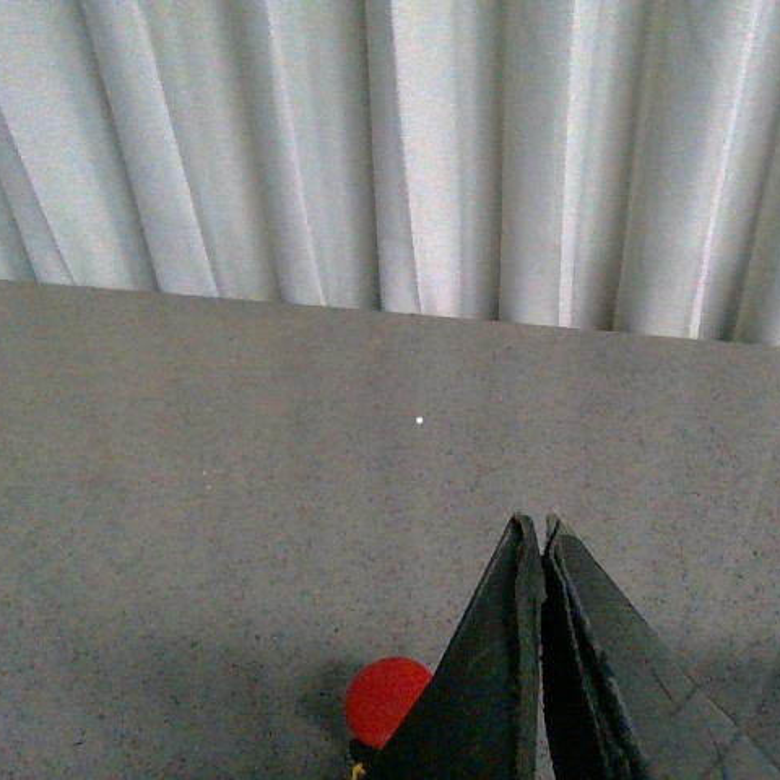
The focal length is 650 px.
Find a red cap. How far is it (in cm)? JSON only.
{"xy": [387, 686], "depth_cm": 26.2}
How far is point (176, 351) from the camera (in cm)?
66.6
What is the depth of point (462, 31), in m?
0.578
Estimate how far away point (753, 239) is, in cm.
66.9
